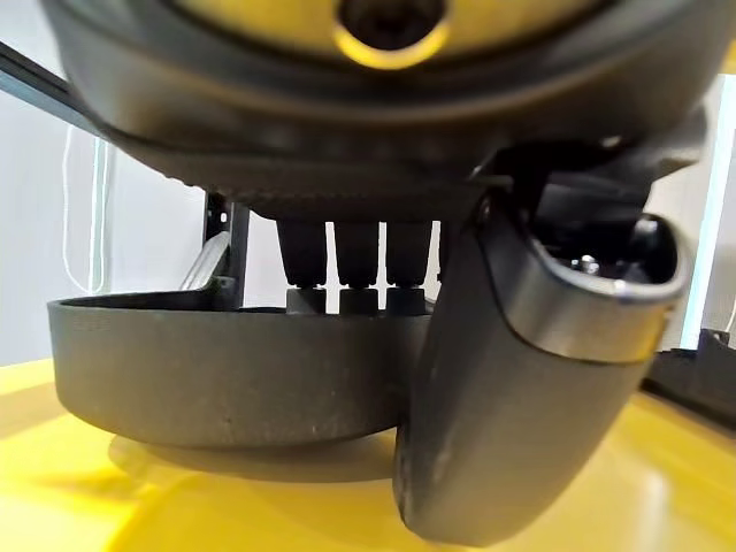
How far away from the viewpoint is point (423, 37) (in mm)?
43

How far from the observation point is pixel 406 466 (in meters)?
0.087

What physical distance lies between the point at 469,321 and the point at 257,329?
0.181ft

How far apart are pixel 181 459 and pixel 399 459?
0.081 m

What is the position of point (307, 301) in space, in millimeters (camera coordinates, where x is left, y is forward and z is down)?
(36, 165, 6)

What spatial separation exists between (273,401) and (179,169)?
0.060 metres

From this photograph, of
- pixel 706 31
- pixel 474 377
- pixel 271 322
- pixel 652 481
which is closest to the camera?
pixel 706 31

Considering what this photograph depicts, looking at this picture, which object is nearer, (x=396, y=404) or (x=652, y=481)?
(x=396, y=404)

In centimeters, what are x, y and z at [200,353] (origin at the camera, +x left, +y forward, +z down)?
(4.8, 9.2, 1.7)

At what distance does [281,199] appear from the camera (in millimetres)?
99

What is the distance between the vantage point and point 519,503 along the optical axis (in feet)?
0.255

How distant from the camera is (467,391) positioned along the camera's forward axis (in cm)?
6.6

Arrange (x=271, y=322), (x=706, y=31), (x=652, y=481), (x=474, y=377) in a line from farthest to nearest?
1. (x=652, y=481)
2. (x=271, y=322)
3. (x=474, y=377)
4. (x=706, y=31)

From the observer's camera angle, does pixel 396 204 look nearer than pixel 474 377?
No

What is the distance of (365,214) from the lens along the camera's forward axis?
0.379 feet

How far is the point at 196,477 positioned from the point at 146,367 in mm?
44

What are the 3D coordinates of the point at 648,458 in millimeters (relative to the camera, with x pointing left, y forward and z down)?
(-114, 151, 73)

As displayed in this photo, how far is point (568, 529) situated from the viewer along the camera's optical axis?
10.7 centimetres

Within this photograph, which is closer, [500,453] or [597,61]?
[597,61]

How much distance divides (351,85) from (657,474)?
0.177 metres

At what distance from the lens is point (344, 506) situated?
0.346 ft

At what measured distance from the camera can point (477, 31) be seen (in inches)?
1.67

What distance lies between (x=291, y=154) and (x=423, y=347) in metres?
0.047
